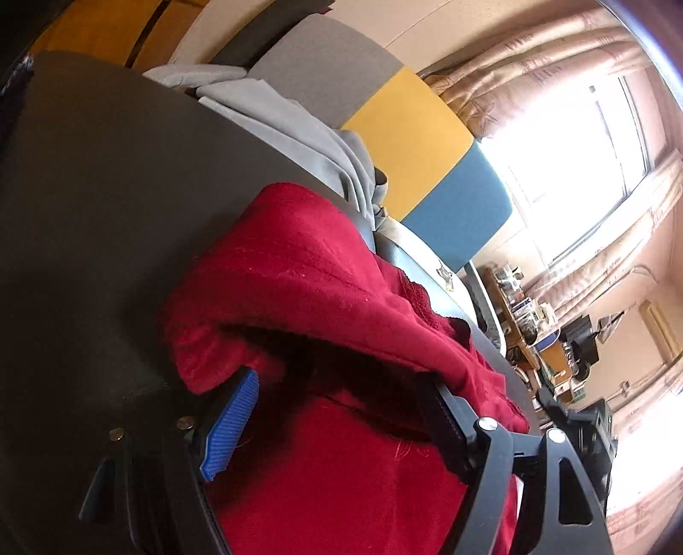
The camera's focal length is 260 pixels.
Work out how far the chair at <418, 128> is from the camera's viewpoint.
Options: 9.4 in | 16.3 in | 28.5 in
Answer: 28.5 in
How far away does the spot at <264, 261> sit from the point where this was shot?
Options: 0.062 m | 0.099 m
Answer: 0.099 m
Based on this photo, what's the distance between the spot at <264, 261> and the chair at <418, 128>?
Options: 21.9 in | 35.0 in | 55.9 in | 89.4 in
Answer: 35.0 in
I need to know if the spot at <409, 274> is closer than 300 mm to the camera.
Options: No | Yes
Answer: No
